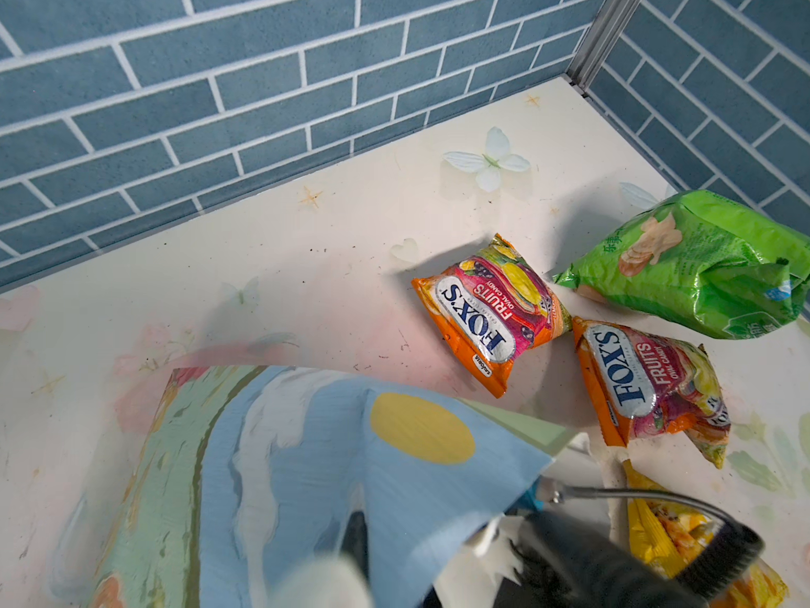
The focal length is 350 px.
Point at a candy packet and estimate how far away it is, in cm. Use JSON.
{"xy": [498, 314], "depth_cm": 34.1}
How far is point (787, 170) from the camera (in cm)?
44.4
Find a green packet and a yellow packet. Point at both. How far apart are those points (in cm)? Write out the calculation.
Green packet: at (700, 263), depth ≈ 30.5 cm
Yellow packet: at (669, 550), depth ≈ 29.1 cm
Gap in the image plane ≈ 22.6 cm
Depth gap = 30.5 - 29.1 = 1.4 cm
Distance = √(gap in the image plane² + depth gap²) = √(22.6² + 1.4²) = 22.6 cm
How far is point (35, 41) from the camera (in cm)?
25.6
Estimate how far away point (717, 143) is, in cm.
49.3
